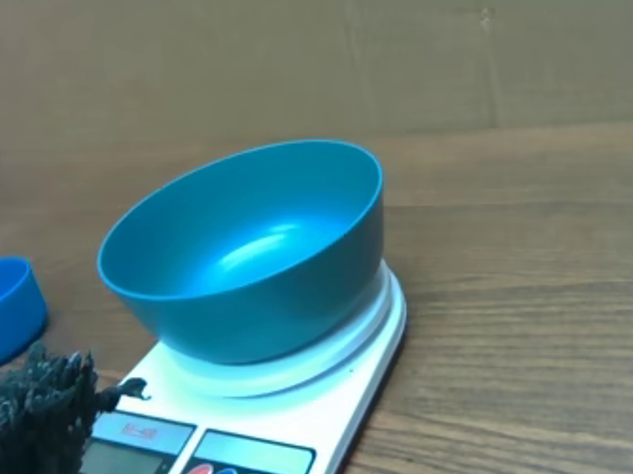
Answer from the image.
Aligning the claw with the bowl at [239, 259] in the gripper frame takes 11 centimeters left and 16 centimeters down.
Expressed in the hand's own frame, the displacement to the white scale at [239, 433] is 8 centimeters left, 18 centimeters down and 15 centimeters forward.
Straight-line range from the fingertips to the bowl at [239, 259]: 34 centimeters.
